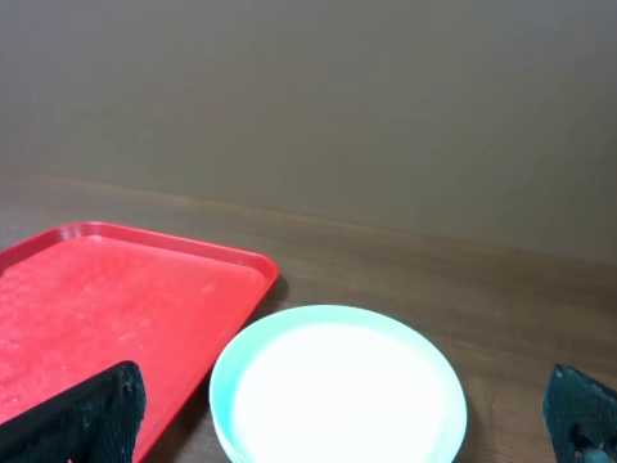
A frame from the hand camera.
Q: What move in the plane at right angles to the fingers makes the tool tip face the plate at (x=336, y=390) head-on?
A) 1 cm left, 18 cm down B) 1 cm left, 18 cm up
A: A
Q: Measured only along the gripper's pointing direction, how far away from the fingertips is the plate at (x=336, y=390)?
A) 11 cm B) 17 cm
A: B
Q: sideways move needed to align with the tray at (x=104, y=295)?
A) 24 cm right B) 24 cm left
A: B
Q: i need the depth for the tray at (x=104, y=295)
A) 146 cm B) 78 cm C) 22 cm D) 42 cm
A: D
